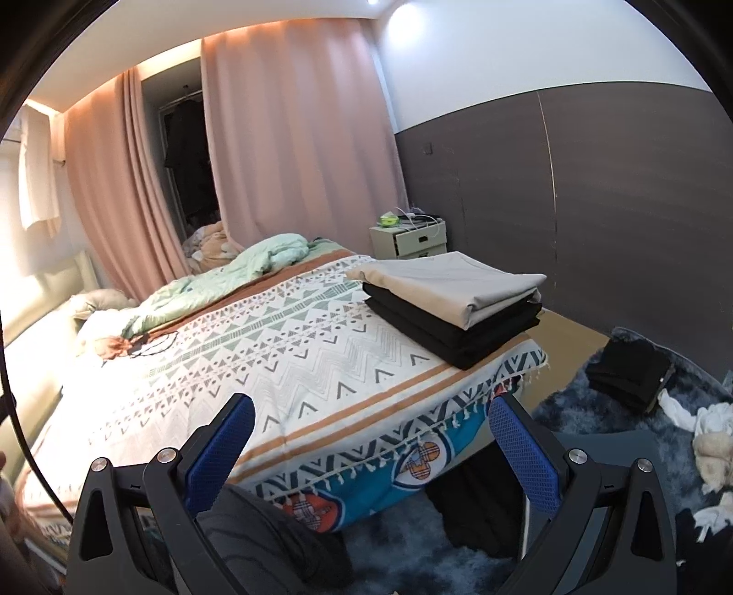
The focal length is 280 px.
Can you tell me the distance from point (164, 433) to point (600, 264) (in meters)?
1.658

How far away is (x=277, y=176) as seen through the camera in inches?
69.25

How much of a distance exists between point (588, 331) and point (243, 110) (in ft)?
8.291

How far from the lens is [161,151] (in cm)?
159.8

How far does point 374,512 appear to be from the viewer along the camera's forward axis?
0.574 m

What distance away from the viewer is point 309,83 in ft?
5.122

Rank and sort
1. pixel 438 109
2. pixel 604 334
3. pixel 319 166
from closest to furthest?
pixel 604 334, pixel 438 109, pixel 319 166

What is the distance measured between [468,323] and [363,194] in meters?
1.807

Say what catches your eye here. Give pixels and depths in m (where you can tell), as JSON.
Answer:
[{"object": "fuzzy blue-grey rug", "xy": [577, 412], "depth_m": 0.764}, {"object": "loose black garment", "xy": [630, 373]}]

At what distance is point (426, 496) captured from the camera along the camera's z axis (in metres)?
0.697

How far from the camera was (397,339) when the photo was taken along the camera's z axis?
0.669 metres

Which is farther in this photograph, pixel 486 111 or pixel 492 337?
pixel 486 111

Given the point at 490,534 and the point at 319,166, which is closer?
the point at 490,534

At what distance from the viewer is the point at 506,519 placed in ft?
1.685

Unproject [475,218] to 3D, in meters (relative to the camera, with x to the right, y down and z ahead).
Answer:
(0.663, -0.620, 1.633)

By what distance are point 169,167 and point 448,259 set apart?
2270mm

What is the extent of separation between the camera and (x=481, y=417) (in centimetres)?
59.9

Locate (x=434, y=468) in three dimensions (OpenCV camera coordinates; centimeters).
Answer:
(14.8, 35.2, 57.5)
